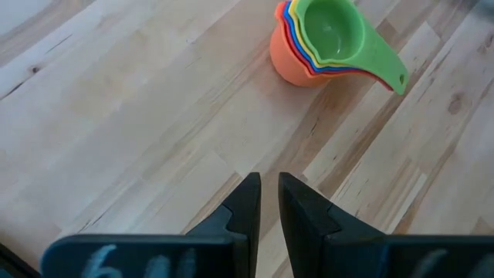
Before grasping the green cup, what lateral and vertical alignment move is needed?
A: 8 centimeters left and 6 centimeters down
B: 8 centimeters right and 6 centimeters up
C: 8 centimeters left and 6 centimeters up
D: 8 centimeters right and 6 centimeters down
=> B
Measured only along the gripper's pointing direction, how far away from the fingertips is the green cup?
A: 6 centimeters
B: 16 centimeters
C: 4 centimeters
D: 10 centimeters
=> B
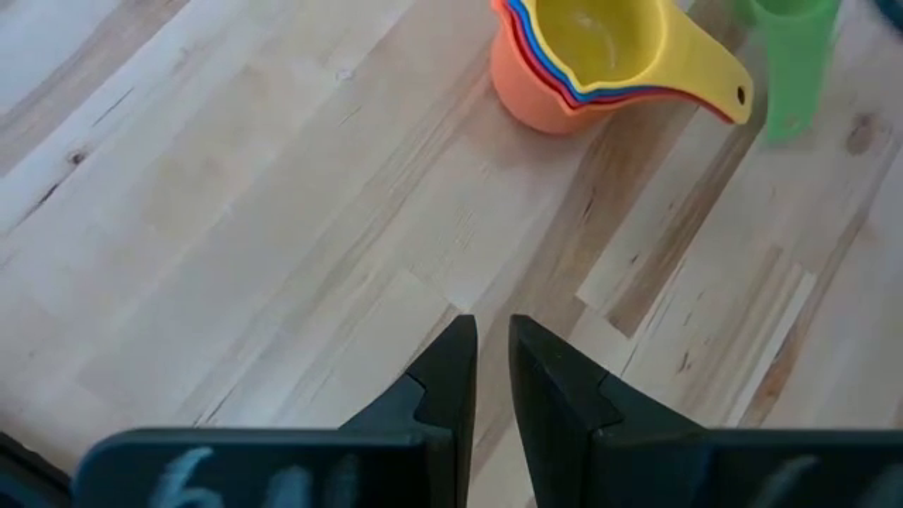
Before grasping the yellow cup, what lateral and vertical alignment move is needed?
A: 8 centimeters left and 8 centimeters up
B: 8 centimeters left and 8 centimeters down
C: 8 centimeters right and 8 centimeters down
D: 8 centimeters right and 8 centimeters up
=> D
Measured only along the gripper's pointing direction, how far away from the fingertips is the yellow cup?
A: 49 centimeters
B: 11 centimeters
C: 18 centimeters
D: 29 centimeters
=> C
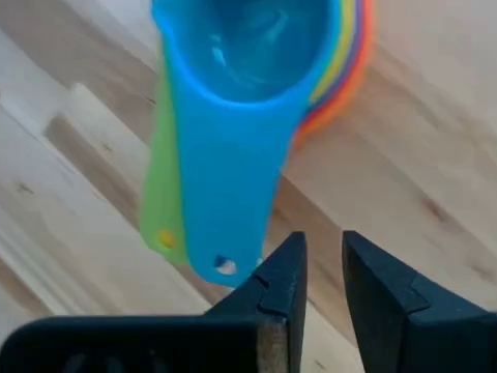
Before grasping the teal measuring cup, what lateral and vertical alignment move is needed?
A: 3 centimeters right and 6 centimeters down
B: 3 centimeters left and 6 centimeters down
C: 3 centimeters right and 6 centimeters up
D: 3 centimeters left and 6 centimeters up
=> D
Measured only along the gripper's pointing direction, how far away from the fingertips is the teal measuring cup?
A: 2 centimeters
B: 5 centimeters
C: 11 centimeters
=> B
